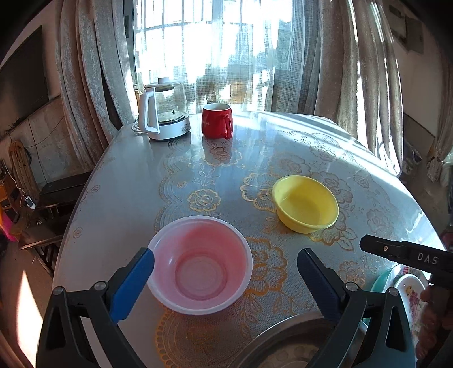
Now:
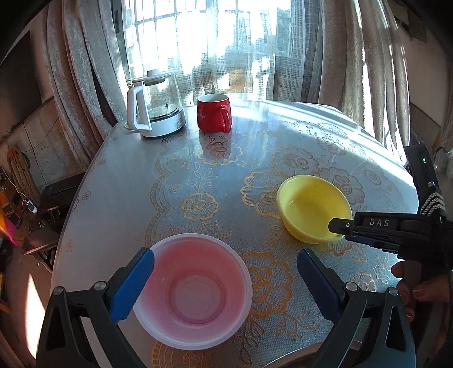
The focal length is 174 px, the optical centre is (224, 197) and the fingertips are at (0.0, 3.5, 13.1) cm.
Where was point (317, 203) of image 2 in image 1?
[308, 200]
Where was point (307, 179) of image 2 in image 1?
[300, 179]
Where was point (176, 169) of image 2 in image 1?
[182, 168]
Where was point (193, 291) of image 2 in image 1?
[198, 271]
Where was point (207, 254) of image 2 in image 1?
[213, 235]
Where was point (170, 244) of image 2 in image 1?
[179, 225]
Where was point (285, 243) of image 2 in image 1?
[279, 232]
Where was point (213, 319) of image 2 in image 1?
[215, 295]
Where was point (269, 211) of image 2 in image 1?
[265, 206]
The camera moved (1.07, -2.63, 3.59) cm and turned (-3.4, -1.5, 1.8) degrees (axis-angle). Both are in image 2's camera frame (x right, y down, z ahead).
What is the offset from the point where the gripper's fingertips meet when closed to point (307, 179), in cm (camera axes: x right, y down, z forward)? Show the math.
Match in image 1: (300, 179)
Lens distortion: too large to triangulate
Estimated depth: about 24.4 cm
Right of the camera: about 12.7 cm
Down from the camera: about -2.7 cm
From the fingertips = (right, down, depth) - fingertips = (12.7, -2.7, 24.4) - (0.0, 3.5, 13.1) = (12.7, -6.2, 11.3) cm
Would the fingertips close on that exact spot? no
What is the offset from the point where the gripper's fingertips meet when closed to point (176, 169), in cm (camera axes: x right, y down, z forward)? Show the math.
Match in image 1: (182, 168)
Lens distortion: small
Corrected for the turn = (182, 168) rotated by (3.4, 1.5, -1.8) degrees = (185, 159)
Shift in y = 159 - 169 = -10 px
Pixels from centre = 159 - 197 = -38 px
Depth = (focal length * move down - pixels from centre * move ahead) / shift = (174 * (-2.63) - (-38) * 3.59) / (-10) = (-457.62 - (-136.42)) / (-10) = -321.2 / (-10) = 32.1 cm
Right of the camera: about -9.2 cm
Down from the camera: about -5.4 cm
From the fingertips = (right, down, depth) - fingertips = (-9.2, -5.4, 32.1) - (0.0, 3.5, 13.1) = (-9.2, -8.9, 19.0) cm
Would the fingertips close on that exact spot? no
